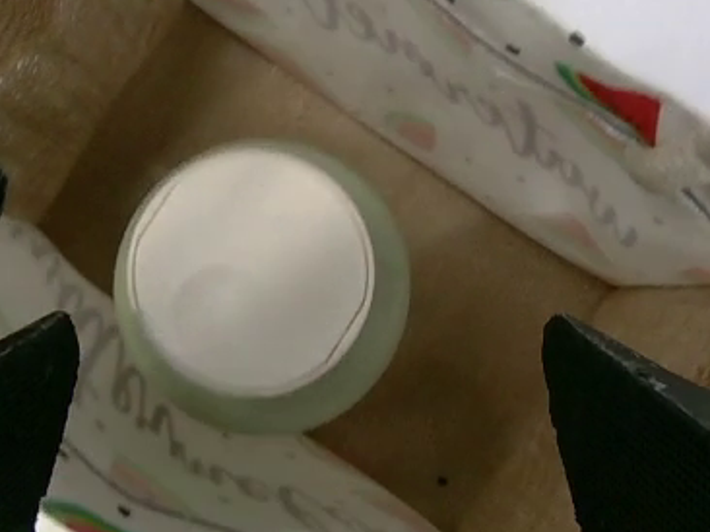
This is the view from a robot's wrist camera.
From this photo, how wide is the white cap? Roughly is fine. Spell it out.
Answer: forty-five millimetres
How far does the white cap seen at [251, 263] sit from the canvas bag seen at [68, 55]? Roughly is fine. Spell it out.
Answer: eighty-seven millimetres
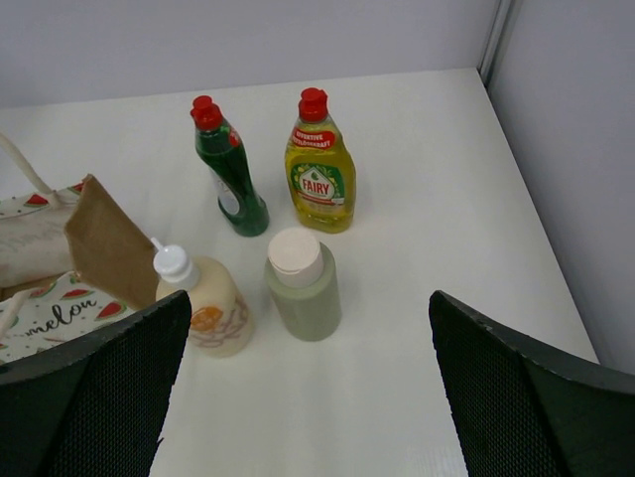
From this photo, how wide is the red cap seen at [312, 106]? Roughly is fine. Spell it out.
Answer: twenty-seven millimetres
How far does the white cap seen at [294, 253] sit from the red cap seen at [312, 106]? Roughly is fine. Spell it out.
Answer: one hundred fifty-four millimetres
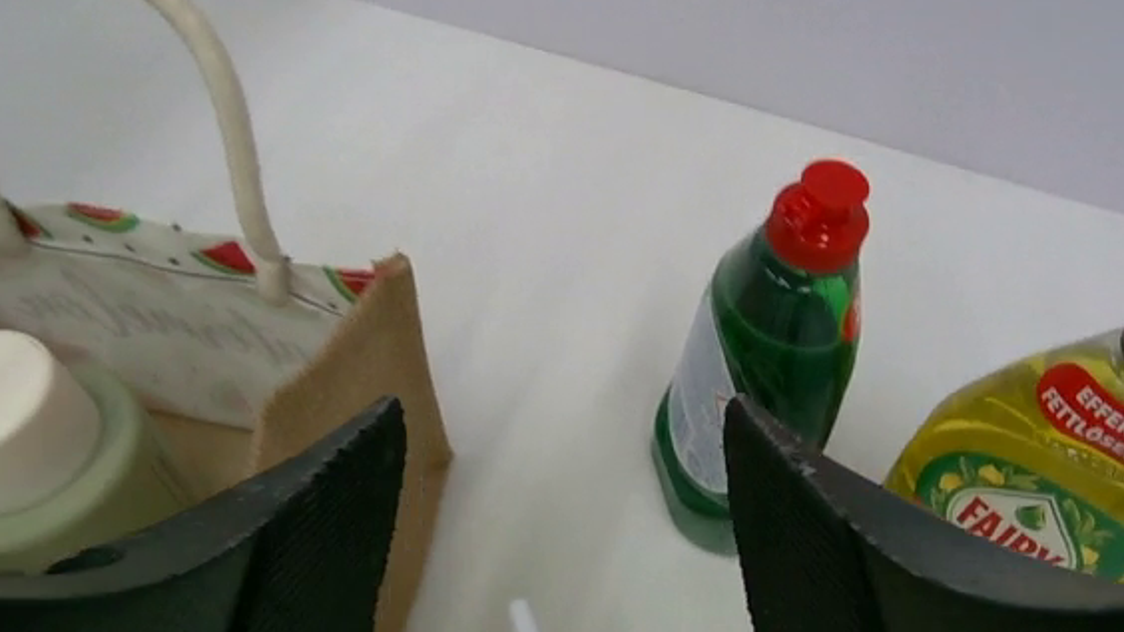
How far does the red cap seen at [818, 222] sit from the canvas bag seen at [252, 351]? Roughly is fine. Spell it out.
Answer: two hundred forty-one millimetres
